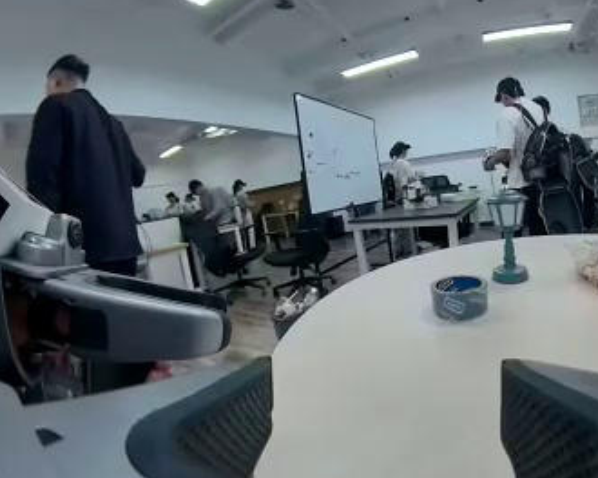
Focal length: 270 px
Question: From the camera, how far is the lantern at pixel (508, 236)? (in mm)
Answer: 439mm

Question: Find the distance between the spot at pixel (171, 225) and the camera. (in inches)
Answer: 129.0in

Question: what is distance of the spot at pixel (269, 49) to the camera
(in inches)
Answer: 161.1in

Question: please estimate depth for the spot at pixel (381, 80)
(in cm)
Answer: 482.6cm

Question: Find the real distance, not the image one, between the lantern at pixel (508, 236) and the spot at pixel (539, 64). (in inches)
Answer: 213.8in

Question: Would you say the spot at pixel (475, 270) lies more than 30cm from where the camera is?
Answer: yes

